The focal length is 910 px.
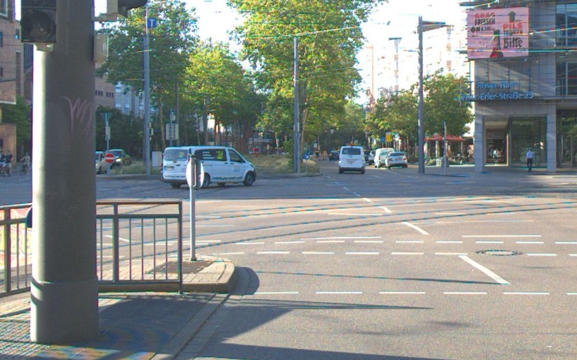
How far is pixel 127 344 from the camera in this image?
7520 mm

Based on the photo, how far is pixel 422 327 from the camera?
8049 mm

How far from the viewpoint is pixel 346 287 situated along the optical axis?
34.6 feet

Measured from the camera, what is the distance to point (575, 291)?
9.97 m

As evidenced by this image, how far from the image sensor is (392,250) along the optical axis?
14375 mm

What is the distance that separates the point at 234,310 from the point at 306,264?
3680 millimetres

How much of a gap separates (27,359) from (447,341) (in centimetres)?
327

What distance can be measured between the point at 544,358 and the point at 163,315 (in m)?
3.63

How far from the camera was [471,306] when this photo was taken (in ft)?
29.8

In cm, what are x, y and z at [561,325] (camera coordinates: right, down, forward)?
(245, 126, 801)

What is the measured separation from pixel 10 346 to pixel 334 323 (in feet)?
8.93

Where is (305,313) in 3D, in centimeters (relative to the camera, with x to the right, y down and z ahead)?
(16, 123, 884)

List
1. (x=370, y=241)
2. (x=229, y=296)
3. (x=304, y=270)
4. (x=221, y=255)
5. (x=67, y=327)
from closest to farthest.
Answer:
(x=67, y=327) → (x=229, y=296) → (x=304, y=270) → (x=221, y=255) → (x=370, y=241)

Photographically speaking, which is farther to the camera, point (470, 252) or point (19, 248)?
point (470, 252)

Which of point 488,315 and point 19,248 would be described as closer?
point 488,315

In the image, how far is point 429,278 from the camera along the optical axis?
1111cm

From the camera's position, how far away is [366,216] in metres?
22.3

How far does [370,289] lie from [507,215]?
39.1 ft

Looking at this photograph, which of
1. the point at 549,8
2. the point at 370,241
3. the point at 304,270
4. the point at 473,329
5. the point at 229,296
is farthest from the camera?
the point at 549,8

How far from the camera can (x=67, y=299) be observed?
754 centimetres

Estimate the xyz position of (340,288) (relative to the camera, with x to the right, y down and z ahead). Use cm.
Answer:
(60, 119, 1050)

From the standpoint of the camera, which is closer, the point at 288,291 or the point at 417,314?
the point at 417,314

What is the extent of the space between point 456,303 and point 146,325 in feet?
10.3
